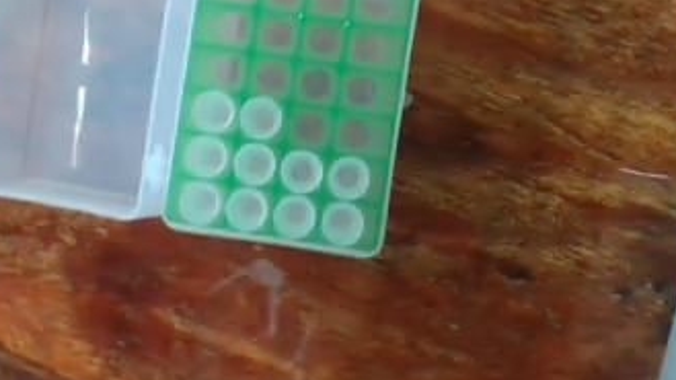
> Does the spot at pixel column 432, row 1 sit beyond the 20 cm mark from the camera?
Yep.
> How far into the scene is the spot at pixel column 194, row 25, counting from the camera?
34.9 cm.
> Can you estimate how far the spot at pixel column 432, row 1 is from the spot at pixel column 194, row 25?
18.0 cm.
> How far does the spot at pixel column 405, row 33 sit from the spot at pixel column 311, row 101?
4.5 cm.
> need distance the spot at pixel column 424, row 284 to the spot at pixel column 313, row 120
17.4 cm.
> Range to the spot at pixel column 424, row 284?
49.7 cm.
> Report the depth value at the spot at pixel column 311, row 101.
35.1 cm.
